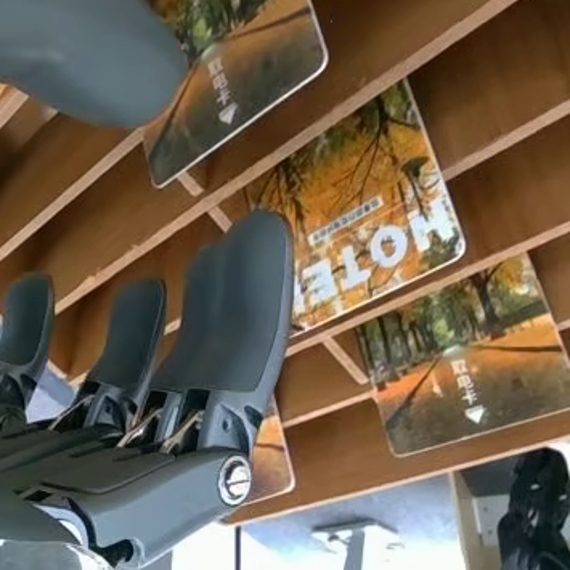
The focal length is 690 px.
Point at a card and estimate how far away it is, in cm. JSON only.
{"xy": [471, 368], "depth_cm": 16.1}
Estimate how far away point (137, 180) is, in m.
0.19
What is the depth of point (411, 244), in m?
0.14
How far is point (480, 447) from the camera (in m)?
0.17
